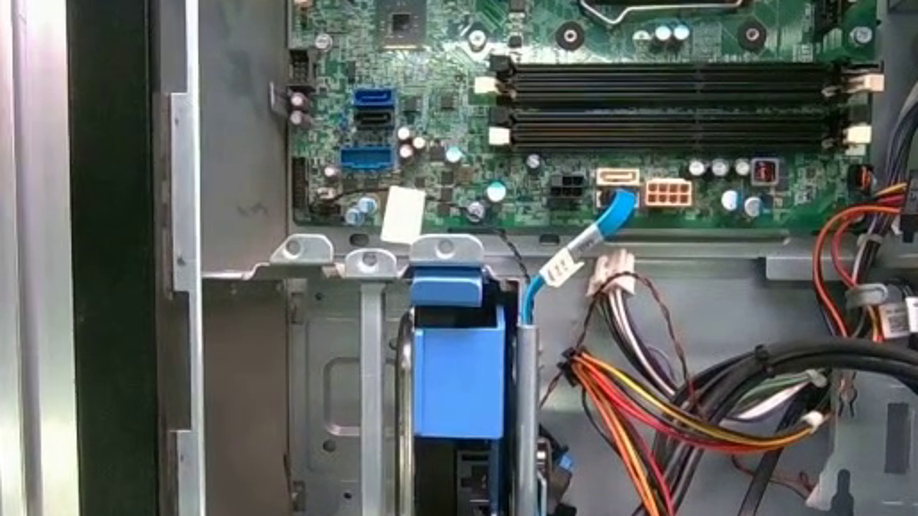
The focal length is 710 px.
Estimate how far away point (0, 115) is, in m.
0.335
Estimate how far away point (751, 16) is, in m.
0.293
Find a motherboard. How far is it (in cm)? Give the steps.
Pixel: (518, 49)
Endpoints: (290, 55), (876, 55)
Apparent size = 876 − 290 = 586 px
Actual size ≈ 24.6 cm
Depth = focal length × actual size ÷ apparent size = 710 × 24.6 ÷ 586 = 29.8 cm
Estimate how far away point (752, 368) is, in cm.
26.0
